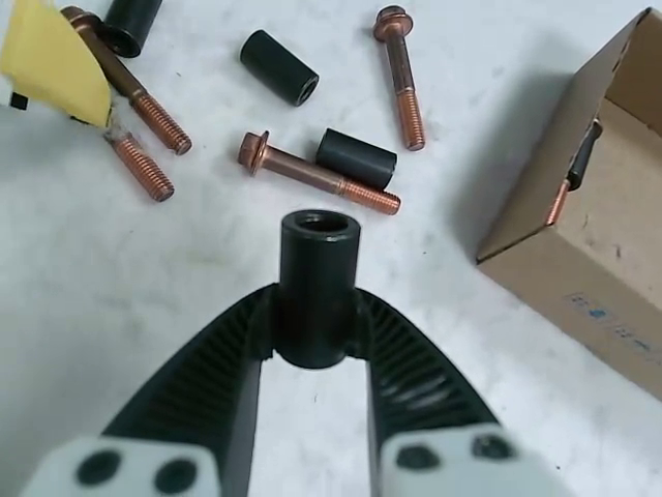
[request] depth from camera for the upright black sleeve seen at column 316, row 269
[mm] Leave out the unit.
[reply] 113
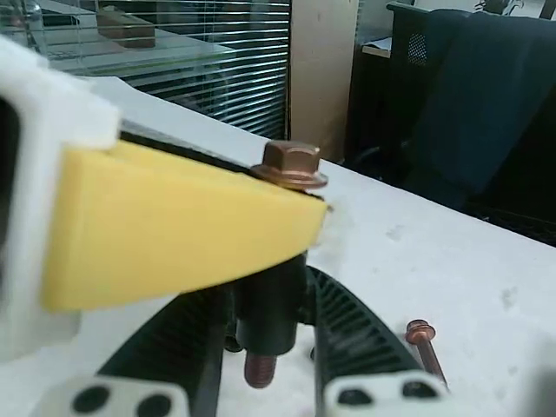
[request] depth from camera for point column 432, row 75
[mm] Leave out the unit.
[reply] 489
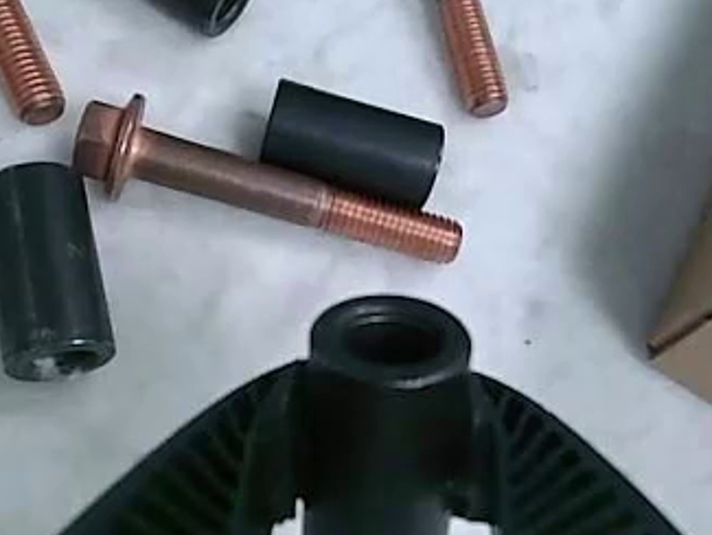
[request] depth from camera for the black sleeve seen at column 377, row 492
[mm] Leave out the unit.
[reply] 119
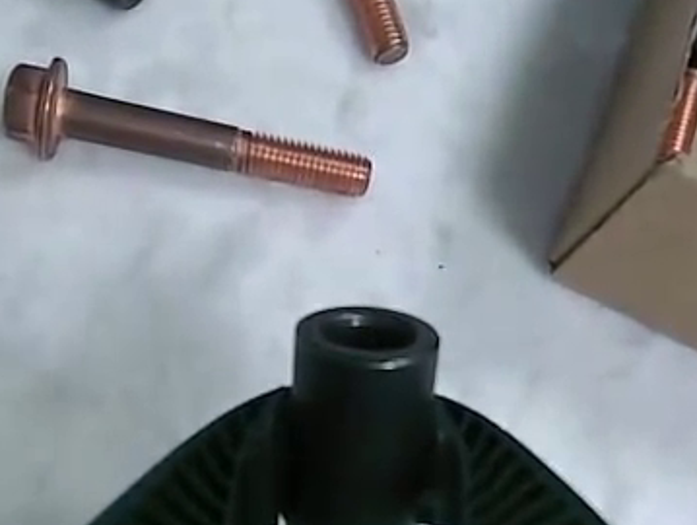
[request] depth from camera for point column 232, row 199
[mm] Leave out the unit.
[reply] 185
